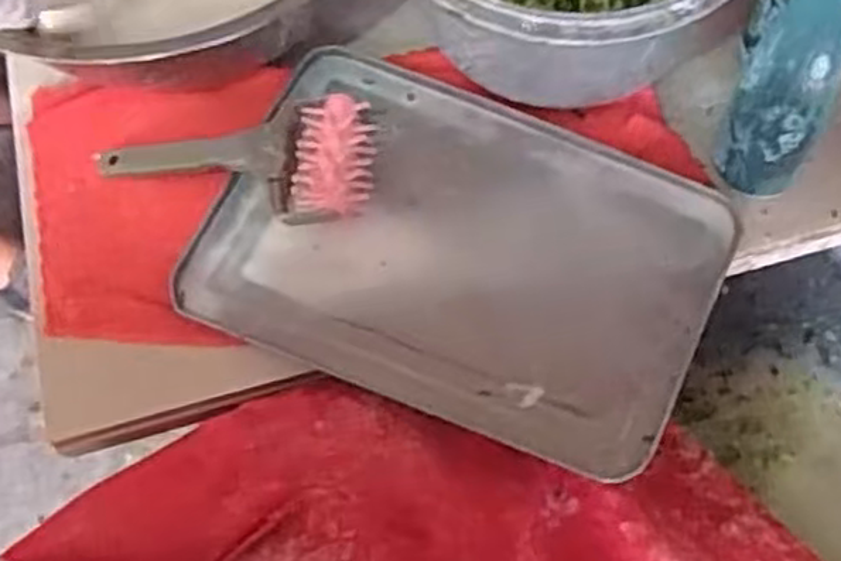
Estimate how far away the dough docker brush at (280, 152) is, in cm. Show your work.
Edge pixels: (103, 175), (371, 106)
True size across the view ≈ 19.3 cm
Size in pixels = √((371 − 103)² + (175 − 106)²) = 277 px
Focal length ≈ 940 px
Depth = focal length × true size / size in pixels = 940 × 19.3 / 277 = 65.5 cm
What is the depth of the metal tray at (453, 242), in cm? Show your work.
Edge pixels: (236, 174), (692, 356)
True size across the view ≈ 33.4 cm
Size in pixels = √((692 − 236)² + (356 − 174)²) = 491 px
Depth = focal length × true size / size in pixels = 940 × 33.4 / 491 = 63.9 cm
